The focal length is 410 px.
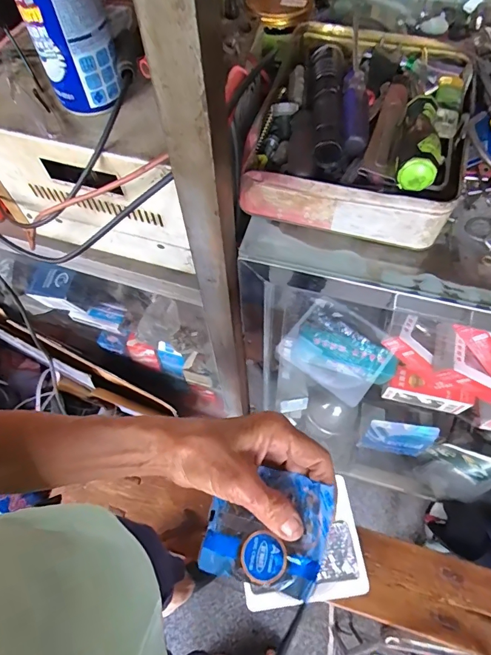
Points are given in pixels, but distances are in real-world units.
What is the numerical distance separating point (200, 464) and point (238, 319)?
25.9 cm

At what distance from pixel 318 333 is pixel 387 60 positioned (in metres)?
0.621

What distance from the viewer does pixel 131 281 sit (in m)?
0.544

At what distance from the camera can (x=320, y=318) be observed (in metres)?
0.990

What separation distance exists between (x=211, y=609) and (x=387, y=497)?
0.580 meters

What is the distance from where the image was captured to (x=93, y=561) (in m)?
0.343

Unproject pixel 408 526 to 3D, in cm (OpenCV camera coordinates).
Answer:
(46.6, 56.8, 115.6)

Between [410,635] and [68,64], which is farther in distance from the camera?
[410,635]

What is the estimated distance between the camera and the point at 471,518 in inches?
39.06

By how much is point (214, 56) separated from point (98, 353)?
0.800 meters

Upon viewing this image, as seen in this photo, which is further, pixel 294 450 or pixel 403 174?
pixel 403 174

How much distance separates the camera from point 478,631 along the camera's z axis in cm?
72.6

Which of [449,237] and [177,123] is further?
[449,237]

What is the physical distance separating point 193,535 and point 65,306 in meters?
0.522

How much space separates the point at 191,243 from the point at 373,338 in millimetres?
674

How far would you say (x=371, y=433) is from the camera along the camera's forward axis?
0.802m

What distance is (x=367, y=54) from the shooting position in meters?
0.466

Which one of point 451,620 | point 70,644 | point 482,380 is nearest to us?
point 70,644

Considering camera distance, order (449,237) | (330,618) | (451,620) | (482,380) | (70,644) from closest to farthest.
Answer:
(70,644) < (482,380) < (449,237) < (451,620) < (330,618)

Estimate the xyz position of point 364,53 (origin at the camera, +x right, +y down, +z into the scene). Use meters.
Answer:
(0.137, -0.316, 0.467)

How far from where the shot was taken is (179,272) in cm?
49.8

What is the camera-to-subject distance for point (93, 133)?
36.8cm

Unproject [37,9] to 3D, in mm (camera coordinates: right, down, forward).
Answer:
(-165, -252, 322)
